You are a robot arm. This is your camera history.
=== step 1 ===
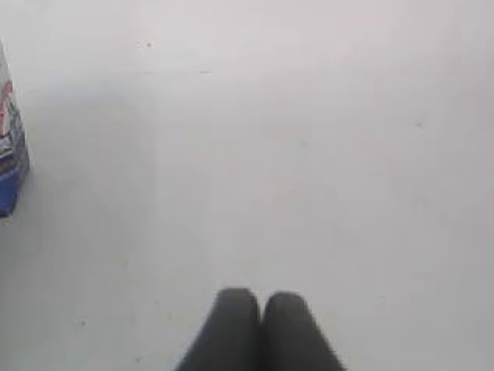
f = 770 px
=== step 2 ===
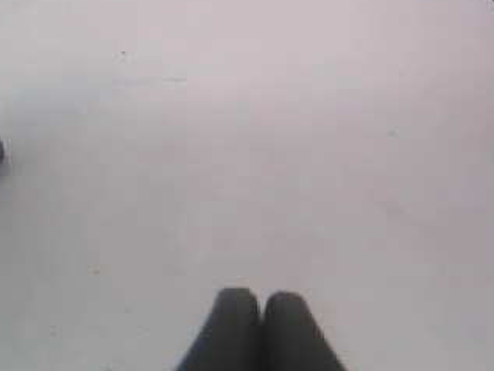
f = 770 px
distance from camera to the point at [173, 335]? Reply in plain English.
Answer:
That's 33 cm.
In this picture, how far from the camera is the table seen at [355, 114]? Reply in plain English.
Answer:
It's about 45 cm away.
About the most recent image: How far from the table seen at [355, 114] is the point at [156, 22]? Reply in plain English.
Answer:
I get 19 cm.
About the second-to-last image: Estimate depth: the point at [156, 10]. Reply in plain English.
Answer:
Its depth is about 56 cm.
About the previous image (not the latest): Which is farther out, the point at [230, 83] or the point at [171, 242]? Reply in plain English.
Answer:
The point at [230, 83] is further.
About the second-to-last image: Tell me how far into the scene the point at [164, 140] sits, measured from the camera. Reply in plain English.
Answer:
Its depth is about 43 cm.
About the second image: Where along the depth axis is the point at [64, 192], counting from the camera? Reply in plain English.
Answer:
Looks like 41 cm.
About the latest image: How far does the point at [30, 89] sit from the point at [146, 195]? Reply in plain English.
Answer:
roughly 14 cm
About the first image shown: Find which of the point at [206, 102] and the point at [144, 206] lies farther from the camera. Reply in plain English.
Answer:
The point at [206, 102] is the more distant one.
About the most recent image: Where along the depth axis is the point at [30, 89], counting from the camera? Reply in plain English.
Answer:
Somewhere near 49 cm.
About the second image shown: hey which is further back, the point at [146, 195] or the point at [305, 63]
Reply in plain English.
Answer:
Farther: the point at [305, 63]
